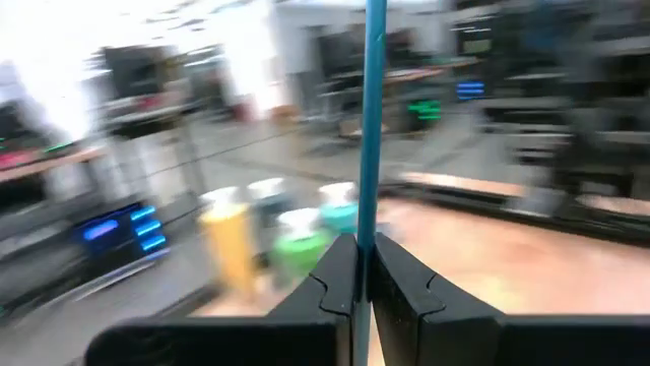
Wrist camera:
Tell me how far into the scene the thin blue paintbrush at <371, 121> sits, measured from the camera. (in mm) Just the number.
82
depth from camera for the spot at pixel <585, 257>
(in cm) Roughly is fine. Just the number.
48
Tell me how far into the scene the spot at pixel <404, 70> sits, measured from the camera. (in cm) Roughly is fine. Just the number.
466
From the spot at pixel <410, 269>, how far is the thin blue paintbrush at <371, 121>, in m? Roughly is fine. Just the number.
0.04
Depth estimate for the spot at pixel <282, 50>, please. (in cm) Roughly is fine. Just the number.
486
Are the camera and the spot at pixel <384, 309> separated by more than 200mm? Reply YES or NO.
NO.
